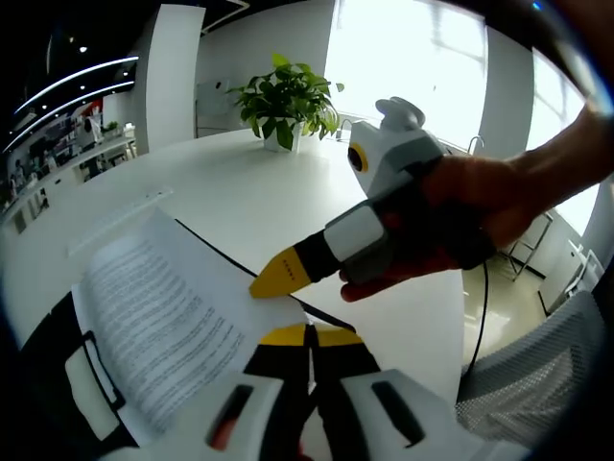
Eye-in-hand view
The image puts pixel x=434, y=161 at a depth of 12.3 cm.
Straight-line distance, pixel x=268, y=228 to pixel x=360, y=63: 233.3 cm.
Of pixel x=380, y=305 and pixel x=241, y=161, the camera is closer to pixel x=380, y=305.
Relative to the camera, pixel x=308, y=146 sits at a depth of 81.6 cm.
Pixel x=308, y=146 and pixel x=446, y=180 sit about 78.2 cm from each other.
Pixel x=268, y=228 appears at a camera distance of 30.0 cm.
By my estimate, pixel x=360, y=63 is 161.0 cm from the camera.
